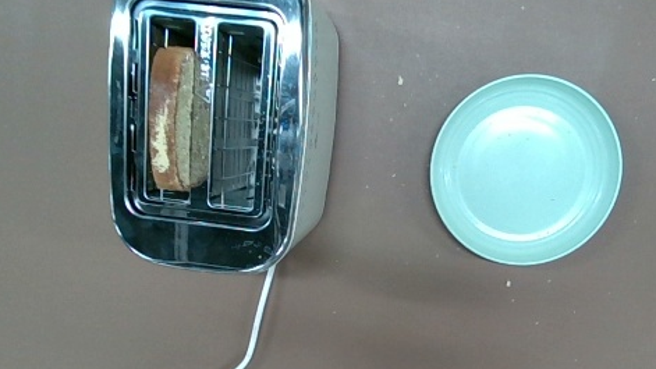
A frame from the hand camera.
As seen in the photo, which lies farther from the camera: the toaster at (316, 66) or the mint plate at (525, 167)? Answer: mint plate
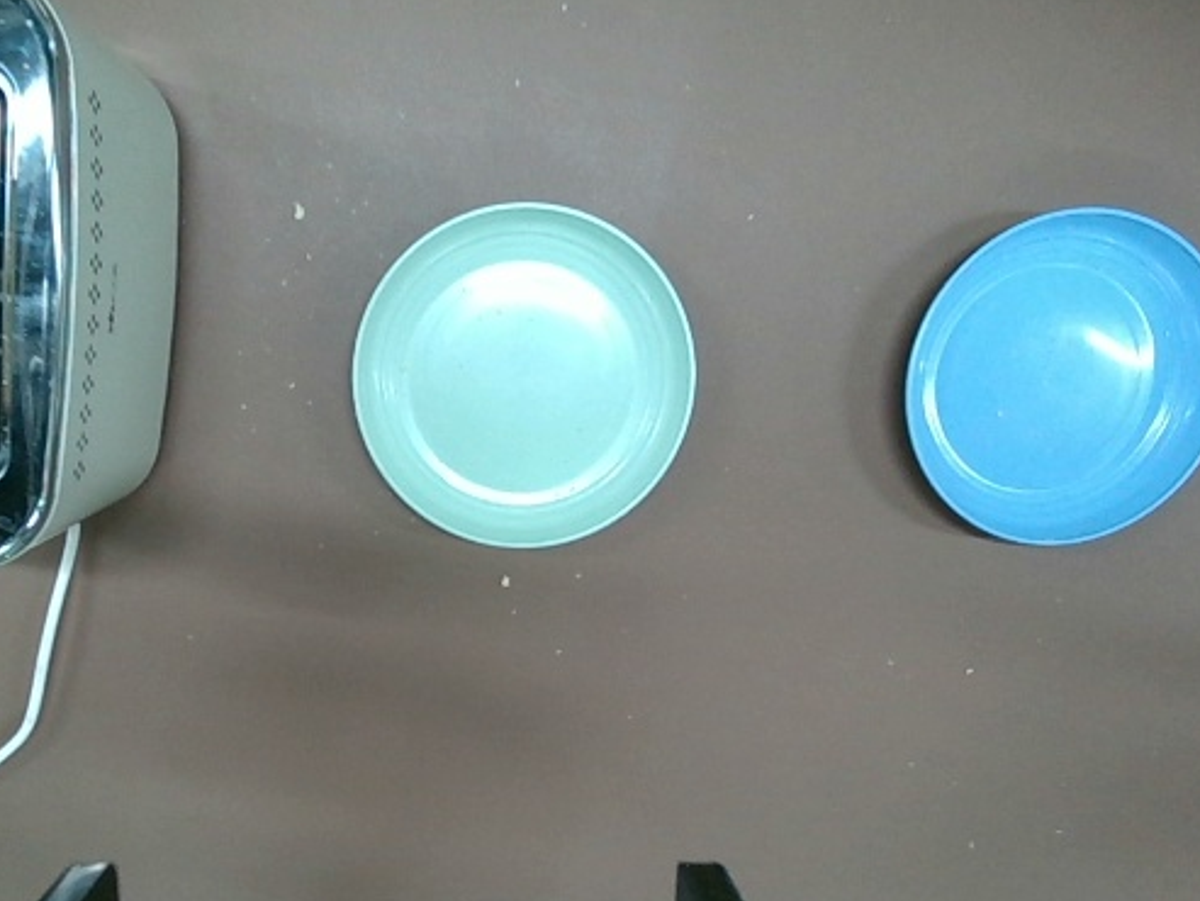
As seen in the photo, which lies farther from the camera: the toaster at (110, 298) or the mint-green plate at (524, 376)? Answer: mint-green plate
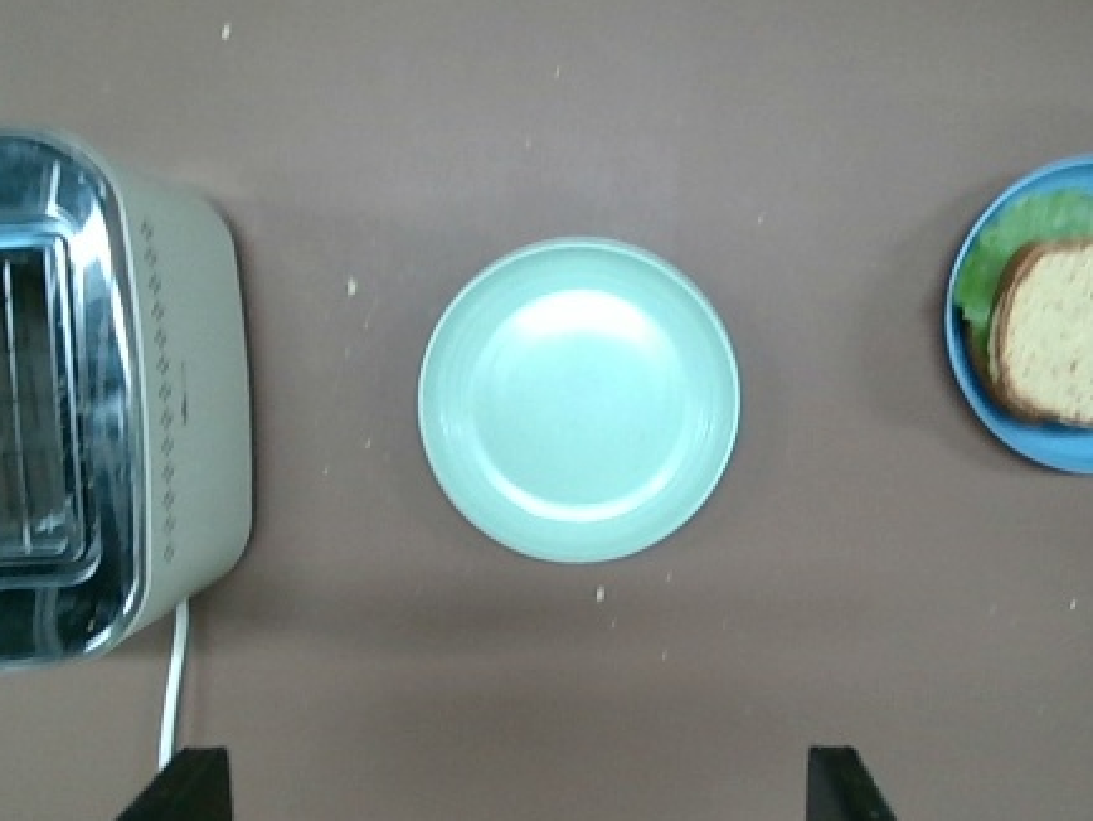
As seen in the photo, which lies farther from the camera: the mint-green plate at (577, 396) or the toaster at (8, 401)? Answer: mint-green plate
